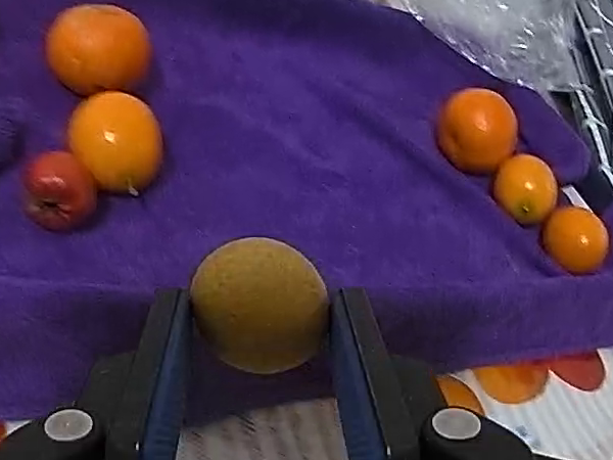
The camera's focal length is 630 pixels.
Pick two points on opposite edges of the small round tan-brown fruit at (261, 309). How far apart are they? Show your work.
Real size ≈ 2.8 cm
Edges: (246, 238), (276, 373)
Apparent size = √((276 − 246)² + (373 − 238)²) = 138 px
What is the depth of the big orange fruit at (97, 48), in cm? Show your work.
Real size ≈ 4.1 cm
Edges: (46, 56), (150, 41)
Apparent size = √((150 − 46)² + (56 − 41)²) = 105 px
Distance from the camera = focal length × real size ÷ apparent size = 630 × 4.1 ÷ 105 = 24.6 cm
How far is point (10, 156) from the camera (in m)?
0.198
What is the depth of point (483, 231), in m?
0.278
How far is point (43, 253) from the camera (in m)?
0.180
